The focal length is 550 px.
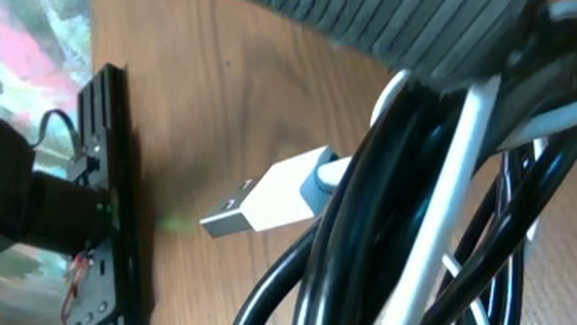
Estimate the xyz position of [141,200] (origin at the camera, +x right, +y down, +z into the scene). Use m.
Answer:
(-0.134, 0.035, 0.498)

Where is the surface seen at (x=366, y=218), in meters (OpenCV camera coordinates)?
(0.012, 0.008, 0.080)

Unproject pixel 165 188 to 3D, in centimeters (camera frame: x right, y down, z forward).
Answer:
(-10.8, 2.3, 47.9)

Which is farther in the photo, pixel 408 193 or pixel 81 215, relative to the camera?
pixel 81 215

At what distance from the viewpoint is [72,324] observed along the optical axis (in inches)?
17.55

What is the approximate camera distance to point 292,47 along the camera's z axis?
43.0cm

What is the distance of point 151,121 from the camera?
537 mm

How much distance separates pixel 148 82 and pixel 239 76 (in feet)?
0.49

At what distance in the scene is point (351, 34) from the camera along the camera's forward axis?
62 millimetres

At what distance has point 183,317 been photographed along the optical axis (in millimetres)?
402

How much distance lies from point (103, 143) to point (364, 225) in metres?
0.48

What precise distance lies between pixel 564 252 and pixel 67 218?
369 millimetres

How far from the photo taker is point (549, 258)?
247 mm

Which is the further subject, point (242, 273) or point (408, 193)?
point (242, 273)

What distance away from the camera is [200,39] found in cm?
52.9

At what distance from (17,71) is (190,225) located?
30.10 inches

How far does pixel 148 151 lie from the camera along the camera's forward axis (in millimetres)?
522

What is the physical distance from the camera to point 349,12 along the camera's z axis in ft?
0.20

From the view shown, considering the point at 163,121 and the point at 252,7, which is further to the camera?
the point at 163,121

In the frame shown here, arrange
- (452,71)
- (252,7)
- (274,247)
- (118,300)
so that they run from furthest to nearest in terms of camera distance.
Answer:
(252,7) → (118,300) → (274,247) → (452,71)

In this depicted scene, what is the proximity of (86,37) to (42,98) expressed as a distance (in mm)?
170

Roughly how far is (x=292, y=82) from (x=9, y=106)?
2.842ft

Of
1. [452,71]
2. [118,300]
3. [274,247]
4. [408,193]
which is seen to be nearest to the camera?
[452,71]
